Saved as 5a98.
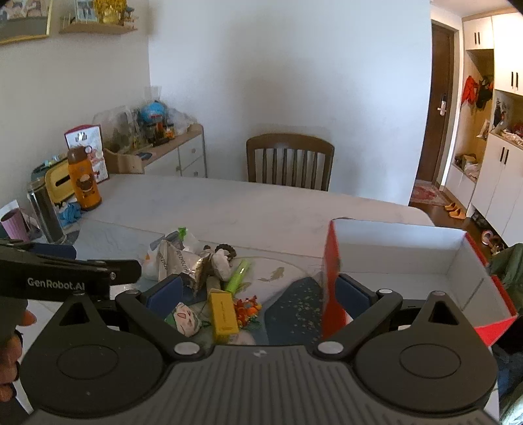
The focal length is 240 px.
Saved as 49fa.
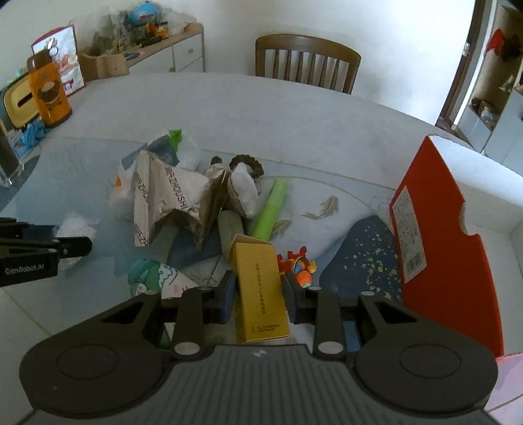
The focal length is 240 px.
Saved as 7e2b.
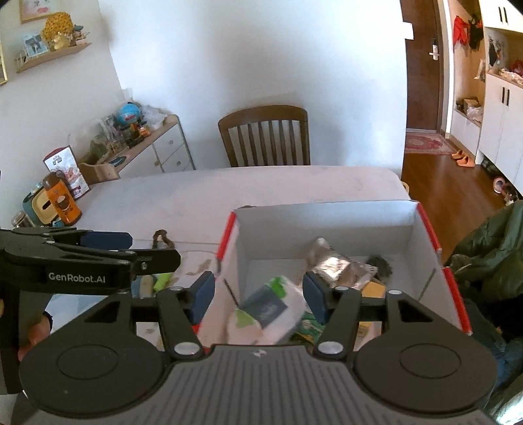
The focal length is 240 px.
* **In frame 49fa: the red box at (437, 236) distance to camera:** 164 mm
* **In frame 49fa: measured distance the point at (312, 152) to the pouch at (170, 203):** 218 mm
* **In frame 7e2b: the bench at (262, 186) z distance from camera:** 608 mm
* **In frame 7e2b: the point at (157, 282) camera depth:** 400 mm
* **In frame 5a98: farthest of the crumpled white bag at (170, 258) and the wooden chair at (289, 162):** the wooden chair
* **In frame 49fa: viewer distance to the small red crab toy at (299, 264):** 204 mm
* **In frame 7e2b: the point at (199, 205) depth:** 594 mm
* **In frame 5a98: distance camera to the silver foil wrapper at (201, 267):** 386 mm
